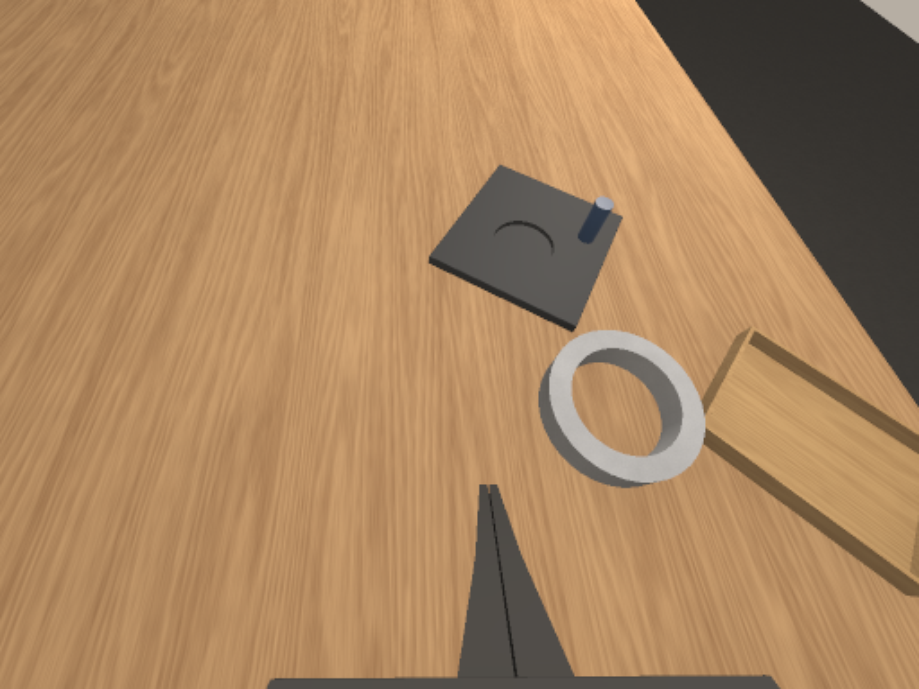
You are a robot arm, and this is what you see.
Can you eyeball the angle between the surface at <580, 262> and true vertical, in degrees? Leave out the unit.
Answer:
90
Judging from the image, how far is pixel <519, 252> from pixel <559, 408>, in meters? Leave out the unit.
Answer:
0.152
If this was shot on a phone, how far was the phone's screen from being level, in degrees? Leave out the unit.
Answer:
29
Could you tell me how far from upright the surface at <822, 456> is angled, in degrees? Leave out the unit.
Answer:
90
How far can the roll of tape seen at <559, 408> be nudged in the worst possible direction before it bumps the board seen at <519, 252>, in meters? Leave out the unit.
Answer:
0.013
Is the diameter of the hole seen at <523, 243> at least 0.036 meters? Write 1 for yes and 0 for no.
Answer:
1
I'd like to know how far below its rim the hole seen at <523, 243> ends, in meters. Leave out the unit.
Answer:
0.005
